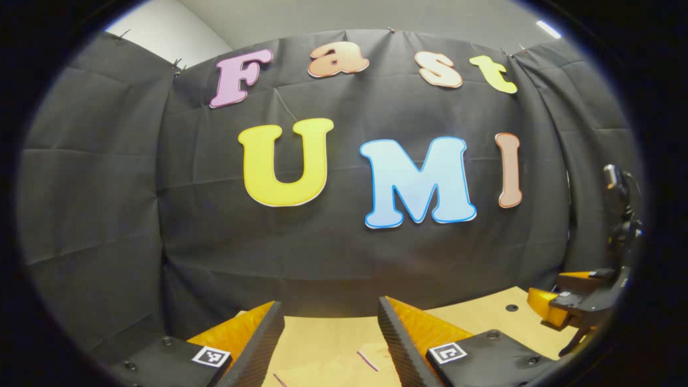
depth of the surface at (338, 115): 84.0 cm
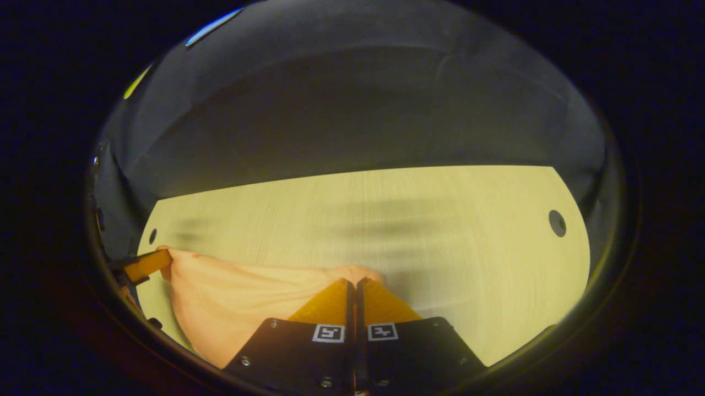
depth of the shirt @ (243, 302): 13.1 cm
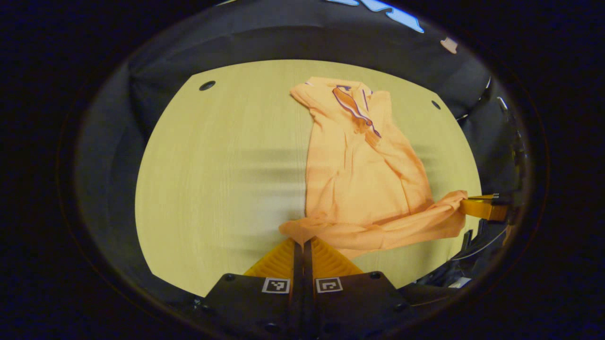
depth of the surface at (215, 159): 34.1 cm
